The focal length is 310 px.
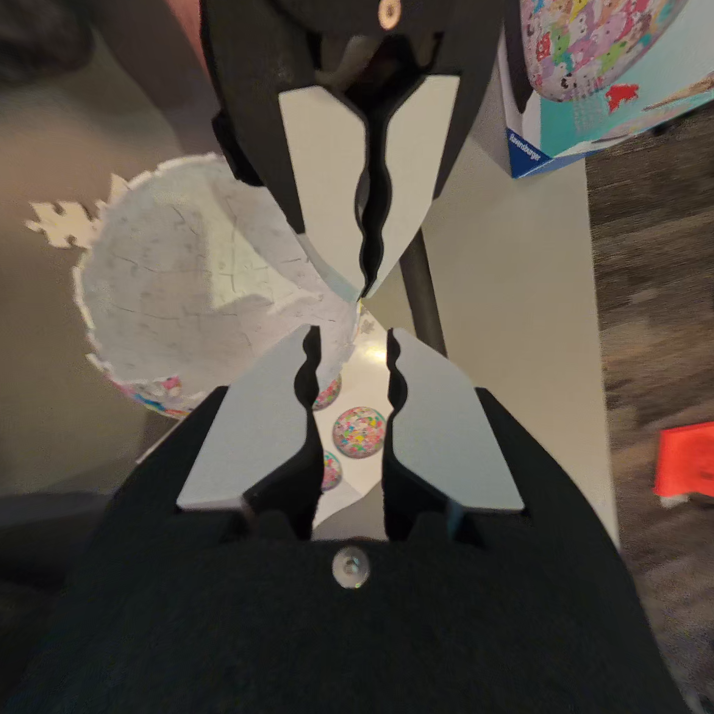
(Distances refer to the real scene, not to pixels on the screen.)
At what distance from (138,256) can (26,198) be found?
0.109 m

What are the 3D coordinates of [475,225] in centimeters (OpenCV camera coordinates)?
(9.8, -10.9, 25.3)

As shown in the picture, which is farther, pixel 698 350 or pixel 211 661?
pixel 698 350

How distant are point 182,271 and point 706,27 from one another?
0.274 m

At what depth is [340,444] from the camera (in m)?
0.245

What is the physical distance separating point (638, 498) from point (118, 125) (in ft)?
6.209

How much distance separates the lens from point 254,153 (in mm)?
89

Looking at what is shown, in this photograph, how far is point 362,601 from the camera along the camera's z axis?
0.149ft

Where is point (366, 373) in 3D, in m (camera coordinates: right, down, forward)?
(0.007, 0.013, 0.241)

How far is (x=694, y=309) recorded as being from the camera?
117.0 centimetres

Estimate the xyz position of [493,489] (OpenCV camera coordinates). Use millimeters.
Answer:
(29, 28, 65)

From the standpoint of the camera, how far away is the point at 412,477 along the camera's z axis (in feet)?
0.222

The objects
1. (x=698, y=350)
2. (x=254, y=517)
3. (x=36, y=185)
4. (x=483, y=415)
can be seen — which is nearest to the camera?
(x=254, y=517)

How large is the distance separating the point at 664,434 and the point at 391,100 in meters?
1.710

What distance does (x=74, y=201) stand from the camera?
7.62 inches

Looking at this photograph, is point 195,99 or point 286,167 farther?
point 195,99

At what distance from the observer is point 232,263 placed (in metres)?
0.203

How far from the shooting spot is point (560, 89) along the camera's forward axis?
19.4cm

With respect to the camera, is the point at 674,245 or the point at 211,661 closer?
the point at 211,661

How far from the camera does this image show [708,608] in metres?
1.538

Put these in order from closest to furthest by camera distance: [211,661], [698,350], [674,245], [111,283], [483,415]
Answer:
[211,661] → [483,415] → [111,283] → [674,245] → [698,350]

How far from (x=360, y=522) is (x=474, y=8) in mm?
323

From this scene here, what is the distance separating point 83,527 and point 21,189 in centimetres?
23.9
